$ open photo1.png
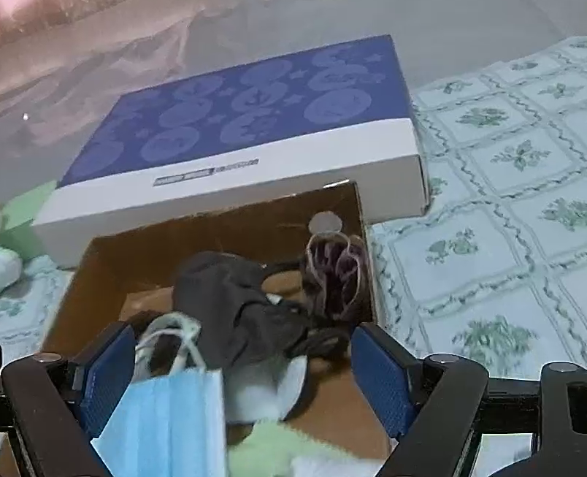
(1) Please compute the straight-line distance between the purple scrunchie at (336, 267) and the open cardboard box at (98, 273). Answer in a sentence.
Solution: The estimated distance from the open cardboard box at (98, 273) to the purple scrunchie at (336, 267) is 7.5 inches.
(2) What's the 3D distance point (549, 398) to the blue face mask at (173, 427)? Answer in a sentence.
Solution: In the real scene, point (549, 398) and the blue face mask at (173, 427) are separated by 9.4 inches, point to point.
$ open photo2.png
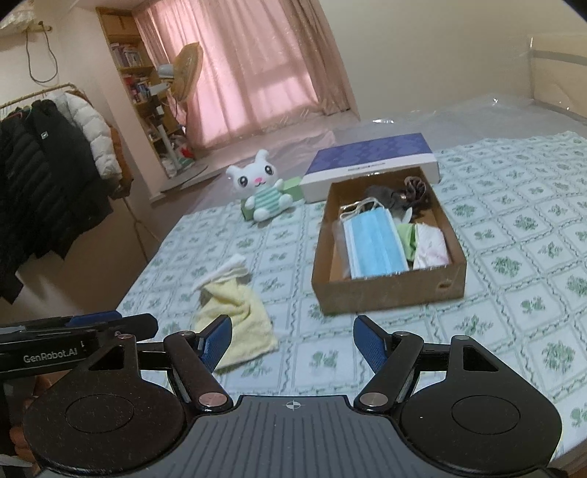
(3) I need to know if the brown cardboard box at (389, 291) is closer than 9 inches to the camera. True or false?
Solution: False.
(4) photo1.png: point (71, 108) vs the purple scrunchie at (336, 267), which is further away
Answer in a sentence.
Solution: Of the pair point (71, 108) and the purple scrunchie at (336, 267), the one farther out is point (71, 108).
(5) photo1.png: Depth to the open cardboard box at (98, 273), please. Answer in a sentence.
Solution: The estimated depth of the open cardboard box at (98, 273) from the camera is 16.2 inches.
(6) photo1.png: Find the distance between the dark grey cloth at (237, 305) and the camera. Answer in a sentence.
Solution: The dark grey cloth at (237, 305) appears at a camera distance of 12.8 inches.
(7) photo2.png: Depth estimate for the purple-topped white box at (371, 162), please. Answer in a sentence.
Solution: The picture puts the purple-topped white box at (371, 162) at a depth of 26.1 inches.
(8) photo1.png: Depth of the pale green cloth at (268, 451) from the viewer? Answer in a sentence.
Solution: The depth of the pale green cloth at (268, 451) is 10.5 inches.
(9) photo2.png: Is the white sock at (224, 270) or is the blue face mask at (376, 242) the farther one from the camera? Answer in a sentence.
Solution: Of the white sock at (224, 270) and the blue face mask at (376, 242), the more remote from the camera is the white sock.
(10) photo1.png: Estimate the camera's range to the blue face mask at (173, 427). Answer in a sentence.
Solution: The z-distance from the camera to the blue face mask at (173, 427) is 11.0 inches.
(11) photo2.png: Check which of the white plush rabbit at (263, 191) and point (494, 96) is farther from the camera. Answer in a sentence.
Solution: In terms of distance to the camera, between the white plush rabbit at (263, 191) and point (494, 96) the larger belongs to point (494, 96).
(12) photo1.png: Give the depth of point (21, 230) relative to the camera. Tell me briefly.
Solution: The picture puts point (21, 230) at a depth of 20.5 inches.
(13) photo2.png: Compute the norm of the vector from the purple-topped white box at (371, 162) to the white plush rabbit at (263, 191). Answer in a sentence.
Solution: Measured in 3D, the distance from the purple-topped white box at (371, 162) to the white plush rabbit at (263, 191) is 11.5 inches.
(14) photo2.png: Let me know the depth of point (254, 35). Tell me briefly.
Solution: The camera is separated from point (254, 35) by 64.7 inches.
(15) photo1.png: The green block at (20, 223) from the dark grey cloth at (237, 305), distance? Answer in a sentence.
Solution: The direct distance between the green block at (20, 223) and the dark grey cloth at (237, 305) works out to 12.5 inches.
